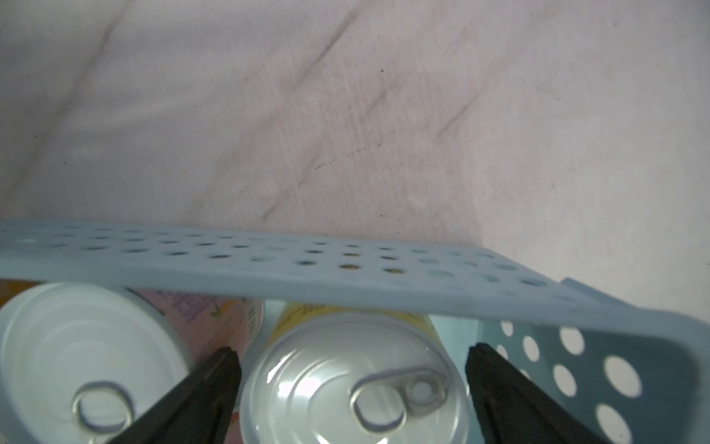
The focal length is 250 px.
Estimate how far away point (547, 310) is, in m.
0.053
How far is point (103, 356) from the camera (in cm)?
8.6
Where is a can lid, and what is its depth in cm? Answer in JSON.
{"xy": [337, 387], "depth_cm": 8.4}
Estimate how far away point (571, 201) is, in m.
0.132
